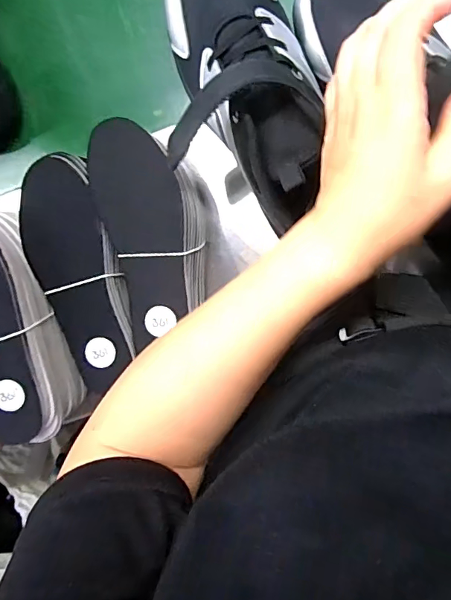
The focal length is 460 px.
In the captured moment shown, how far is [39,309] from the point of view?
0.425m

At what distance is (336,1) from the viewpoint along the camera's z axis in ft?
1.045

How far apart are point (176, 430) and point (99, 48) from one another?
0.372 meters

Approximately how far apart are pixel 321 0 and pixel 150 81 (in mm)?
186

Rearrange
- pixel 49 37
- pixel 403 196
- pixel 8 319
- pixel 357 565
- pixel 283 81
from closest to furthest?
pixel 357 565 < pixel 403 196 < pixel 283 81 < pixel 8 319 < pixel 49 37

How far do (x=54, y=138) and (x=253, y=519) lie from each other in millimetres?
431

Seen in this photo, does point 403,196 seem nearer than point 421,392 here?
Yes

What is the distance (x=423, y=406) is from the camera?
0.217 meters

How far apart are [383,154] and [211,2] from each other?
22.9cm

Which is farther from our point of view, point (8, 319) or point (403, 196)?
point (8, 319)

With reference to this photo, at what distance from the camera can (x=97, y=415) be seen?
0.280 m

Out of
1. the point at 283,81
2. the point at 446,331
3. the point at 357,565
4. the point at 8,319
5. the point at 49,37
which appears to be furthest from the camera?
the point at 49,37

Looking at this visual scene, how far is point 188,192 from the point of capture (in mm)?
388

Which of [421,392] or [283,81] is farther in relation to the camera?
[283,81]

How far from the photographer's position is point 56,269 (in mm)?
418

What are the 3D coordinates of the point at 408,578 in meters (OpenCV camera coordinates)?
(0.063, 0.093, 0.150)

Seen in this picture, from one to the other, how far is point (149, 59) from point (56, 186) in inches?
6.08

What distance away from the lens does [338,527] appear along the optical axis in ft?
0.554

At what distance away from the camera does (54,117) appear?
470mm

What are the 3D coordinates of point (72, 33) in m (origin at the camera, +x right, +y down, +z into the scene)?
(-0.139, -0.253, 0.439)

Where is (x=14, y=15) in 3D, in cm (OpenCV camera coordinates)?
(-19.2, -26.8, 44.1)

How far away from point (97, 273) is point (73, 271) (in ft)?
0.065

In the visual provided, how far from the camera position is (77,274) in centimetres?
41.6
